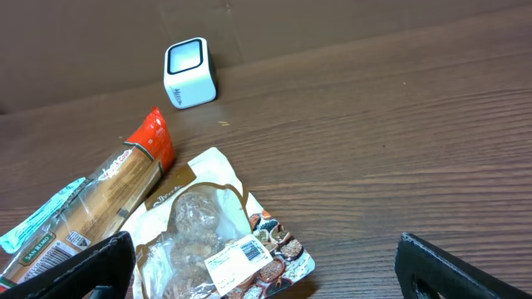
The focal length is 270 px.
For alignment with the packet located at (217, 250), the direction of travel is left.
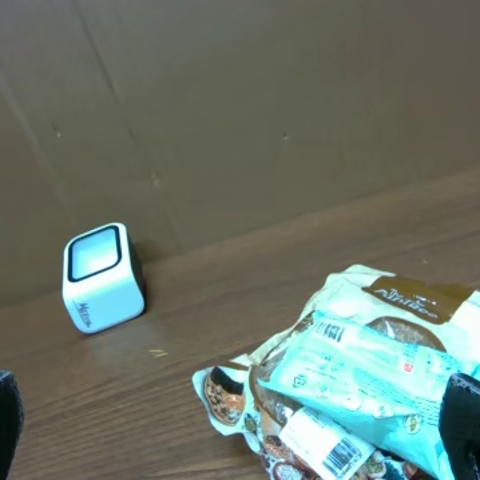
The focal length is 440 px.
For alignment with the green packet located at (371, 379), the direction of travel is right.
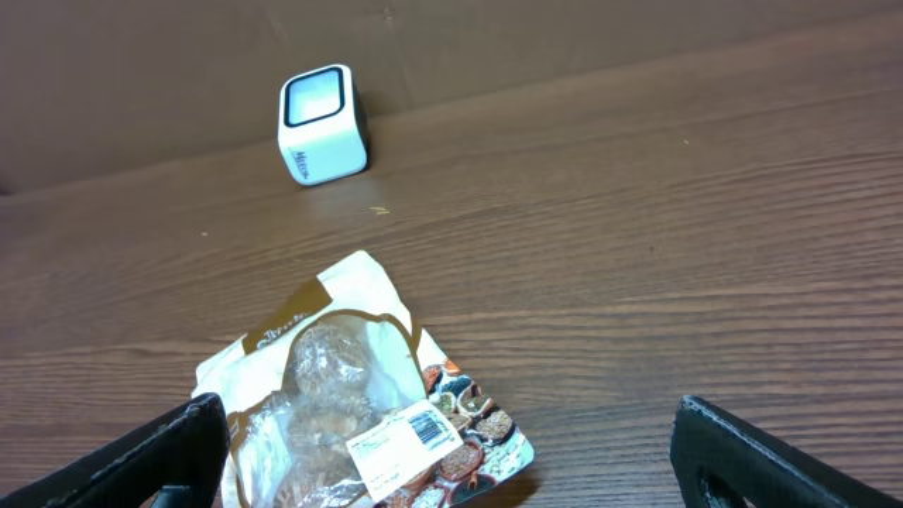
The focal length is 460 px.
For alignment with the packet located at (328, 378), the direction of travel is left.
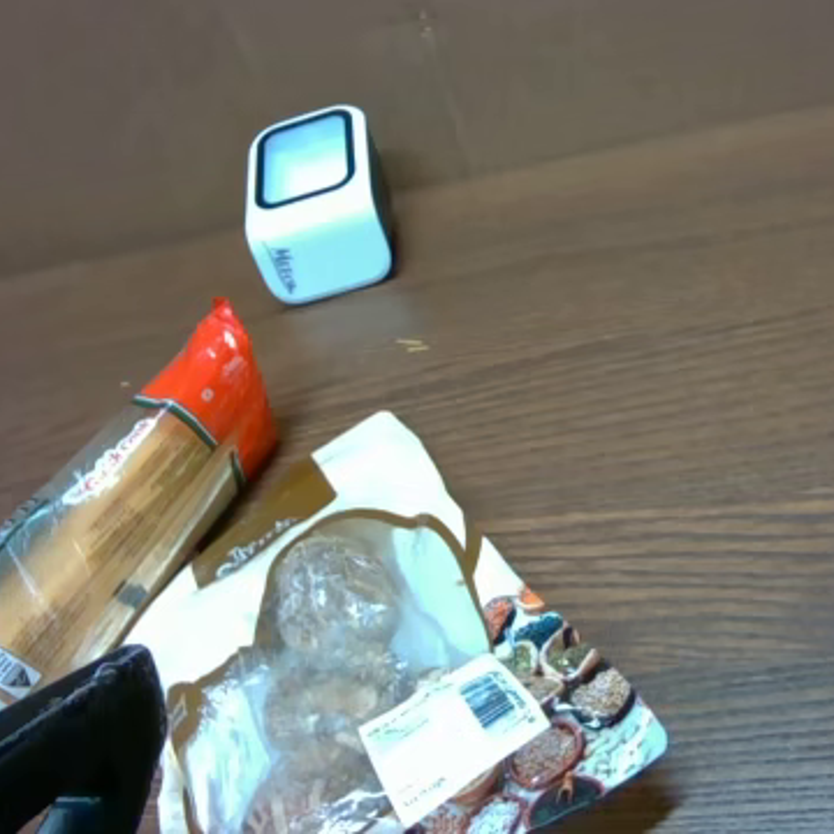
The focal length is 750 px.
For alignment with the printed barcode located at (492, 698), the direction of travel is left.
